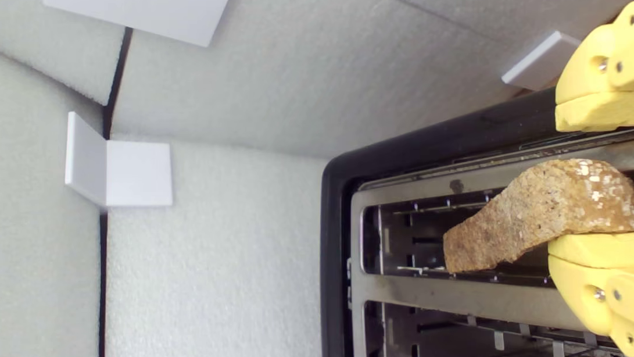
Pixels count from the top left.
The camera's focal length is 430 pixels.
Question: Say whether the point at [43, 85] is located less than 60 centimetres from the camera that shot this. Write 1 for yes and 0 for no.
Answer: 1

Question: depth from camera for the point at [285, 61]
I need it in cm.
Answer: 41.8

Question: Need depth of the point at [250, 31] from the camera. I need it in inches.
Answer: 15.0

